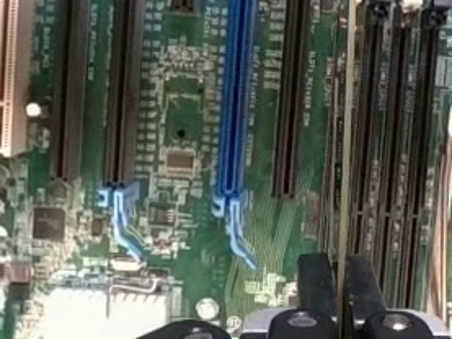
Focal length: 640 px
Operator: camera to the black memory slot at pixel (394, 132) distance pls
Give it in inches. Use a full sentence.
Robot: The distance from the camera to the black memory slot at pixel (394, 132) is 9.2 in.
